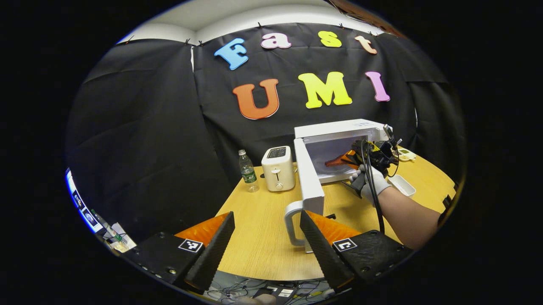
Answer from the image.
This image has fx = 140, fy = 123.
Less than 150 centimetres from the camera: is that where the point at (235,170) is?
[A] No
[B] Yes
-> [B]
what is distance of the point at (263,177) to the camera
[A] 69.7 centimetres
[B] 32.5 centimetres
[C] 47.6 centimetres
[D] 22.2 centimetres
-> [A]
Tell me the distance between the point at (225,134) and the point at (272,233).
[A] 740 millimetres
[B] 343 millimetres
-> [A]
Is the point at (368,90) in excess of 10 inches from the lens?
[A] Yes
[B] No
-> [A]
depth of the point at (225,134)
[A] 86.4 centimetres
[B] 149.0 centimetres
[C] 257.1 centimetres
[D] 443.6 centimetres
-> [A]
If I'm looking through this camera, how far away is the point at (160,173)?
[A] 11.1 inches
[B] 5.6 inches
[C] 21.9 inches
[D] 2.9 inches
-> [C]
